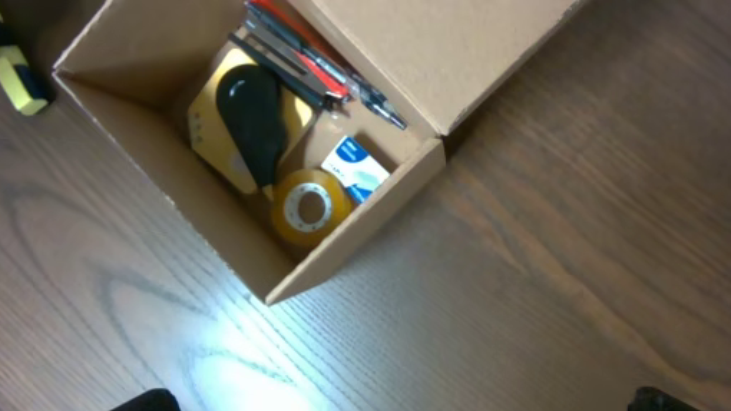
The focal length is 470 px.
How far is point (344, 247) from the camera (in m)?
0.279
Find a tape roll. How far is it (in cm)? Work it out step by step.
Location: (308, 184)
Endpoints: (279, 233), (334, 177)
Size in the image = √((334 - 279)² + (233 - 177)²) = 78 px
Physical size ≈ 5.8 cm
Depth = focal length · physical size / size in the image = 470 · 5.8 / 78 = 34.9 cm
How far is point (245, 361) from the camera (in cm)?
37.0
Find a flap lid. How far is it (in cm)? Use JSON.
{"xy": [446, 47], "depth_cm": 23.3}
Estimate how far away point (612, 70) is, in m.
0.319
